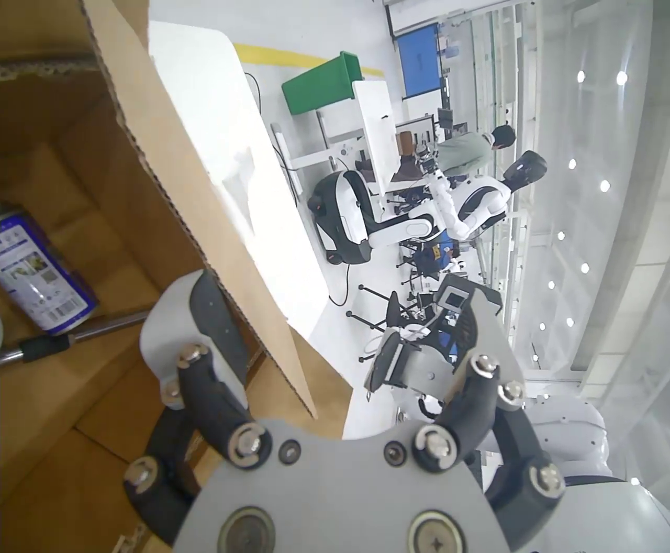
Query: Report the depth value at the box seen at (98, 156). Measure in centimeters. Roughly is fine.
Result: About 19 cm.
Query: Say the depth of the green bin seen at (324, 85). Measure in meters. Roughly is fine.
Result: About 1.51 m.
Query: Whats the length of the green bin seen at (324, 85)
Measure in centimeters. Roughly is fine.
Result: About 53 cm.
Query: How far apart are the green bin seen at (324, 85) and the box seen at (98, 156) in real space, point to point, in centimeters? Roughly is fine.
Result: About 172 cm.
